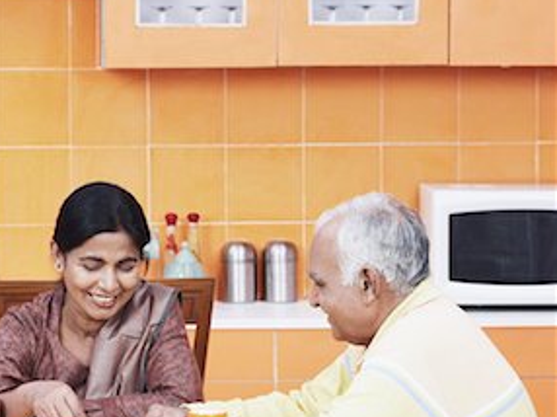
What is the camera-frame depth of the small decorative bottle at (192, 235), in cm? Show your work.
Edges: (195, 212), (195, 257)
Real size across the view: about 12.7 cm
Apparent size = 257 - 212 = 45 px
Focal length: about 2260 px
Depth = focal length * real size / apparent size = 2260 * 12.7 / 45 = 637.8 cm
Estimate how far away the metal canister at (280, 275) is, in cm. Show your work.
Edges: (280, 240), (280, 303)
Real size across the view: about 17.6 cm
Apparent size = 303 - 240 = 63 px
Depth = focal length * real size / apparent size = 2260 * 17.6 / 63 = 631.4 cm
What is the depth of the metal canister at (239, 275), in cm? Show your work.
Edges: (239, 241), (239, 303)
Real size across the view: about 17.3 cm
Apparent size = 303 - 241 = 62 px
Depth = focal length * real size / apparent size = 2260 * 17.3 / 62 = 630.6 cm
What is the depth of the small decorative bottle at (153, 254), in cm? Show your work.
Edges: (152, 225), (151, 279)
Real size across the view: about 15.3 cm
Apparent size = sqrt((152 - 151)^2 + (279 - 225)^2) = 54 px
Depth = focal length * real size / apparent size = 2260 * 15.3 / 54 = 640.3 cm
